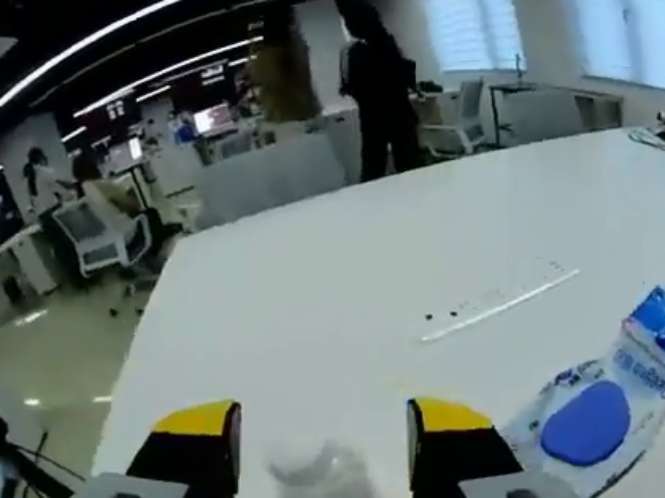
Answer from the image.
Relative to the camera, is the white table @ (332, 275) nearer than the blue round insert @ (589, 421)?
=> no
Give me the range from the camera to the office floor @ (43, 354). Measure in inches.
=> 76.3 in
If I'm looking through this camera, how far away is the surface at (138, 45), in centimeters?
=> 364.3 cm
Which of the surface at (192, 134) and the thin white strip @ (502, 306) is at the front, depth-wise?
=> the thin white strip @ (502, 306)
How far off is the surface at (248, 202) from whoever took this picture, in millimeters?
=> 973 mm
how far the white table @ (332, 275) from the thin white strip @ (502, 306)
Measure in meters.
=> 0.280 m
